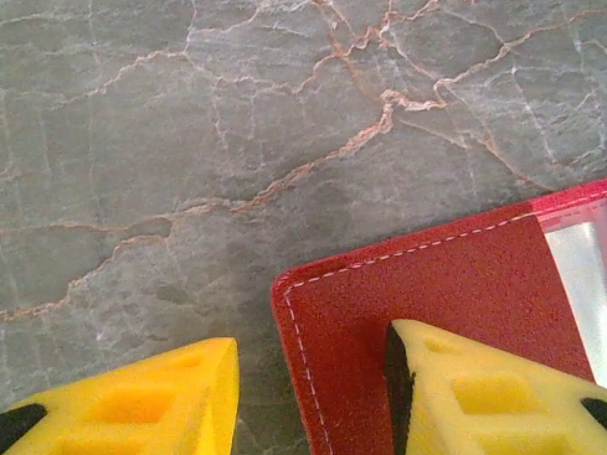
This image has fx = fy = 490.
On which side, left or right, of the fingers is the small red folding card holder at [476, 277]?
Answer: right
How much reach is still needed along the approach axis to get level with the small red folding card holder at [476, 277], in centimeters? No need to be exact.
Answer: 1 cm
